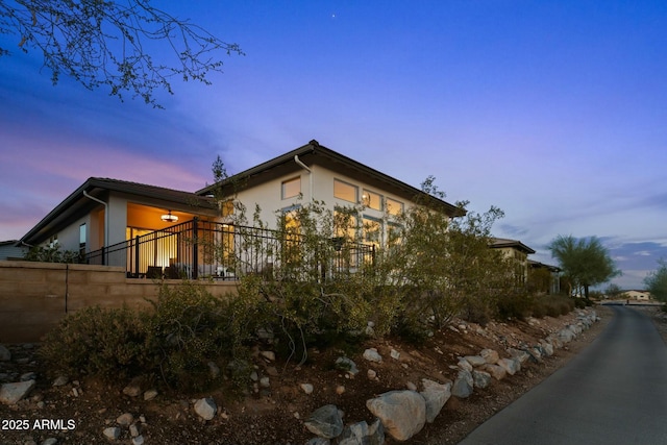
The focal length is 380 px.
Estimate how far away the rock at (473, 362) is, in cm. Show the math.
Edges: (466, 362), (486, 360)
True span ≈ 35.0 cm
Apparent span = √((486 − 466)² + (362 − 360)²) = 20 px
Distance from the camera = focal length × true span / apparent span = 380 × 35.0 / 20 = 665.0 cm
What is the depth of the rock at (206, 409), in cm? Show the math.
Edges: (193, 409), (217, 409)
True span ≈ 20.7 cm
Apparent span = 217 − 193 = 24 px
Distance from the camera = focal length × true span / apparent span = 380 × 20.7 / 24 = 327.8 cm
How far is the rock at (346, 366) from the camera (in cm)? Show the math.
Edges: (336, 359), (358, 371)
True span ≈ 31.5 cm
Apparent span = √((358 − 336)² + (371 − 359)²) = 25 px
Distance from the camera = focal length × true span / apparent span = 380 × 31.5 / 25 = 478.8 cm
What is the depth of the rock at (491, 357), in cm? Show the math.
Edges: (480, 355), (499, 355)
True span ≈ 34.1 cm
Apparent span = 499 − 480 = 19 px
Distance from the camera = focal length × true span / apparent span = 380 × 34.1 / 19 = 682.0 cm
